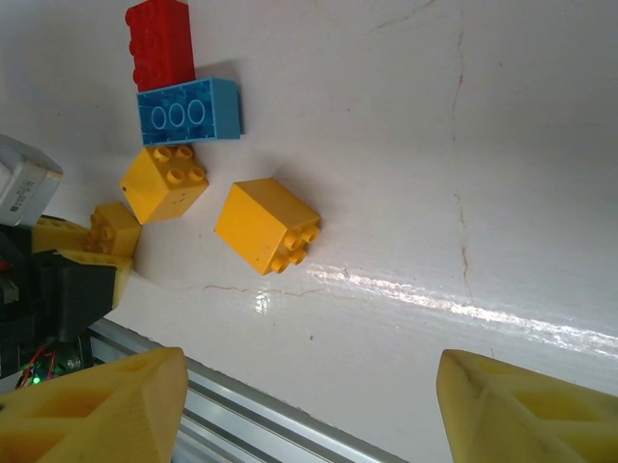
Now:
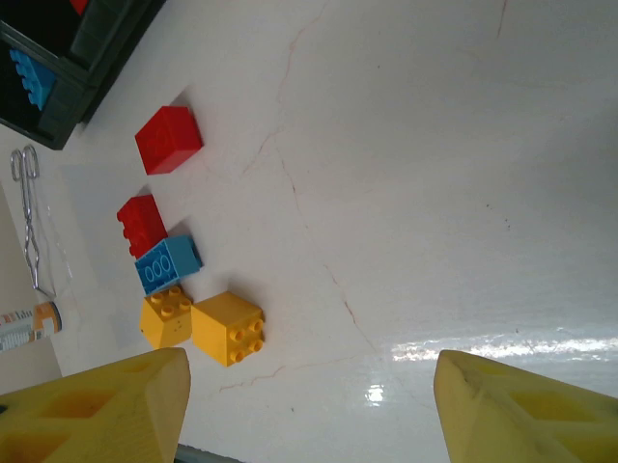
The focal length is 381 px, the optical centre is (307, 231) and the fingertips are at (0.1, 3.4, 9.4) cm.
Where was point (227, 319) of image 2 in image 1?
[287, 220]
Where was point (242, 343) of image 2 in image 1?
[289, 252]
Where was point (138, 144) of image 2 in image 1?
out of view
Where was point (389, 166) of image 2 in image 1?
out of view
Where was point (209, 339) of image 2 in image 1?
[251, 236]
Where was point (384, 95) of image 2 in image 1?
out of view
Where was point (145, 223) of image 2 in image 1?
[171, 43]
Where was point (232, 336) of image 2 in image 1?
[288, 241]
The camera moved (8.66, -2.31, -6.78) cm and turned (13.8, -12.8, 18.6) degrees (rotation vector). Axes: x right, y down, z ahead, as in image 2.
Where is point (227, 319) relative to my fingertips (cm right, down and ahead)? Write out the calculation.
Match in image 1: (287, 220)
Lens distortion: small
Corrected for the turn = (287, 220) rotated by (-13.8, 12.8, -18.6) degrees = (385, 305)
Disparity in x = 385 - 227 = 158 px
Pixels from centre = 385 - 307 = 78 px
Depth = (focal length * move right - pixels from centre * move ahead) / disparity = (381 * 8.66 - 78 * (-6.78)) / 158 = (3299.46 - (-528.84)) / 158 = 3828.3 / 158 = 24.2 cm
Right of the camera = (x - centre x) * depth / focal length = (227 - 307) * 24.2 / 381 = -5.1 cm
Down from the camera = (y - centre y) * depth / focal length = (319 - 231) * 24.2 / 381 = 5.6 cm
From the fingertips = (right, down, depth) - fingertips = (-5.1, 5.6, 24.2) - (0.1, 3.4, 9.4) = (-5.2, 2.2, 14.8) cm
Would closing now pinch that exact spot? no
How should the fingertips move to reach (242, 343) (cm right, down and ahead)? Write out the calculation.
Match in image 1: (289, 252)
Lens distortion: small
Corrected for the turn = (289, 252) rotated by (-13.8, 12.8, -18.6) degrees = (399, 338)
Disparity in x = 399 - 242 = 157 px
Pixels from centre = 399 - 307 = 92 px
Depth = (focal length * move right - pixels from centre * move ahead) / disparity = (381 * 8.66 - 92 * (-6.78)) / 157 = (3299.46 - (-623.76)) / 157 = 3923.22 / 157 = 25.0 cm
Right of the camera = (x - centre x) * depth / focal length = (242 - 307) * 25.0 / 381 = -4.3 cm
Down from the camera = (y - centre y) * depth / focal length = (343 - 231) * 25.0 / 381 = 7.3 cm
From the fingertips = (right, down, depth) - fingertips = (-4.3, 7.3, 25.0) - (0.1, 3.4, 9.4) = (-4.4, 3.9, 15.6) cm
Would closing now pinch that exact spot? no
